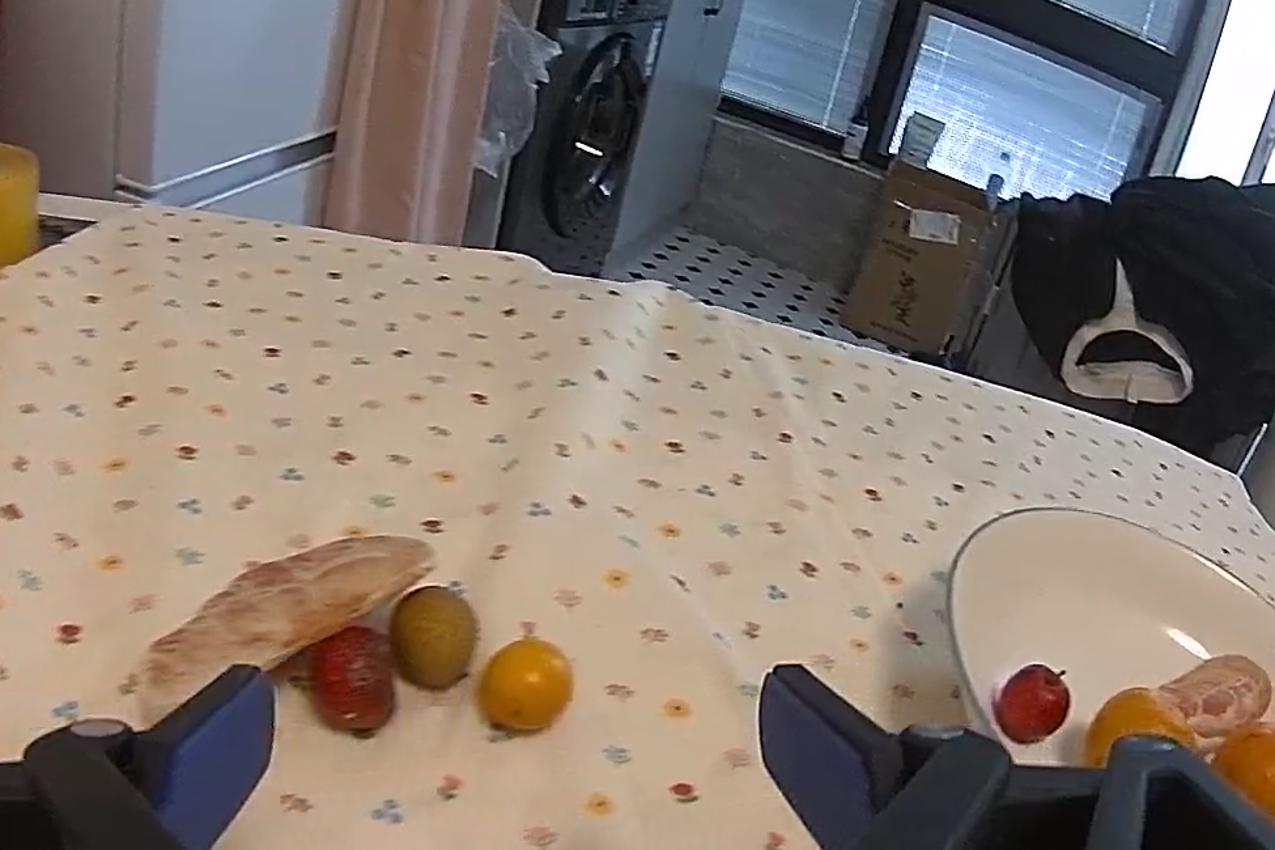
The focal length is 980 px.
**The small red fruit at (352, 664) stays put; if you carried the plate at (1101, 600) there, would you move it right or left across the image?**
left

**Is the small red fruit at (352, 664) too wide to fit between gripper fingers opened all the way to 40 mm? Yes or no?**
no

